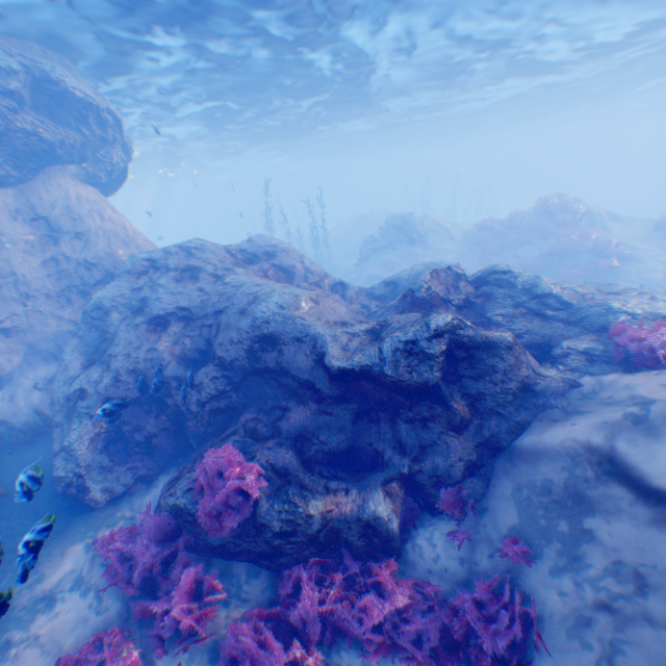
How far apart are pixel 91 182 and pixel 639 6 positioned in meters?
26.1

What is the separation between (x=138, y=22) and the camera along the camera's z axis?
1134cm

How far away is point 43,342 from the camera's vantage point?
11008 mm

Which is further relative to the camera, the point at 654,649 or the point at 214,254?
the point at 214,254

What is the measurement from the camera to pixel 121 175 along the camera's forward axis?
14.7 m

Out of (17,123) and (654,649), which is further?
(17,123)

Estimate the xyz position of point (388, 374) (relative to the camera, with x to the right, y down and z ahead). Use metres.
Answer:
(1.02, 0.75, 6.08)

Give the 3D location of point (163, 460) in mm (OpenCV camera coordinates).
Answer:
(-4082, 3077, 8039)

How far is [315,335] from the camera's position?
7.27 m

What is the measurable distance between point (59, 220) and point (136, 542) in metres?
11.9

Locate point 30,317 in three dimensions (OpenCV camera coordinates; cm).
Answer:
(-995, -50, 1096)

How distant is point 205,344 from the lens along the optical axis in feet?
28.8

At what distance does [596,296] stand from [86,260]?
15.8 meters

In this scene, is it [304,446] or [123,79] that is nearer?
[304,446]

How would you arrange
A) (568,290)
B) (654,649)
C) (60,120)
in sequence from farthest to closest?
(60,120), (568,290), (654,649)

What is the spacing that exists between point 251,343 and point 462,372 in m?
4.59

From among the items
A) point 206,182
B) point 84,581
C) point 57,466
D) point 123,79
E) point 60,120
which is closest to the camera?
point 84,581

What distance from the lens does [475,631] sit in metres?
4.58

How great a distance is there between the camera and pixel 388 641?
192 inches

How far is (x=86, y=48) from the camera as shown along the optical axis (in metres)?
12.4

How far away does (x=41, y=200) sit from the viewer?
38.6 ft

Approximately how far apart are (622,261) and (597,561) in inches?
793

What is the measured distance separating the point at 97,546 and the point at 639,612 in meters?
8.18
